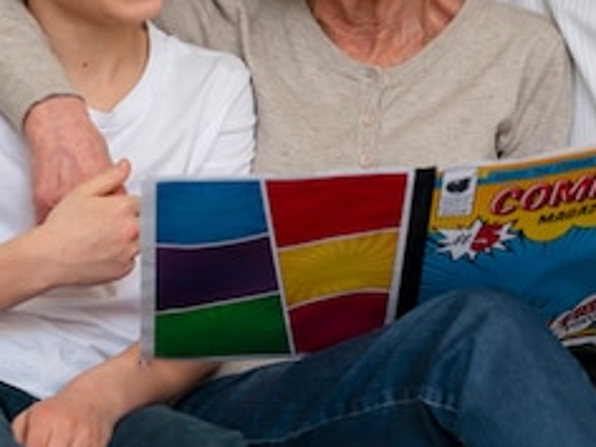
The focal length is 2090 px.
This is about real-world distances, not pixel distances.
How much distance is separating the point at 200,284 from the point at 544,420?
0.26 metres

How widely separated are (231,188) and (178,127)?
0.37m

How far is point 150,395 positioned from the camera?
5.43 feet

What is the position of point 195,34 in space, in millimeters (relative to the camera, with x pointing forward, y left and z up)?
(1924, 94, 174)

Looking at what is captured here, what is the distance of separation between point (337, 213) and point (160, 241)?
127 millimetres

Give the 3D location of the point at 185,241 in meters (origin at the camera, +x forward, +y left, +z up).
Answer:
(1.47, 0.08, -0.01)

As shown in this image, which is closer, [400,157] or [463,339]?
[463,339]

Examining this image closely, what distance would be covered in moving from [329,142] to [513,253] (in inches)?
14.2

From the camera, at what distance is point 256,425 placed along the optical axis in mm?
1649

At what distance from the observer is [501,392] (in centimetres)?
150

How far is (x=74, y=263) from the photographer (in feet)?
5.12

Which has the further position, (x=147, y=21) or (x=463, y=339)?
(x=147, y=21)

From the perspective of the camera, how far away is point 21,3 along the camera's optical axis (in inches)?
70.4

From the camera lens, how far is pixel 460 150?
185cm

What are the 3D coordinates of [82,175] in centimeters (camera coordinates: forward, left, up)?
(162, 17, 4)

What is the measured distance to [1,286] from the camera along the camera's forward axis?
5.17 feet

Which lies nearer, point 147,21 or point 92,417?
point 92,417

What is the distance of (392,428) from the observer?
1.57 meters

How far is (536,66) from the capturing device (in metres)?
1.92

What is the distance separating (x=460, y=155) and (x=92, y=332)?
36cm

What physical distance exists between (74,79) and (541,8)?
49cm
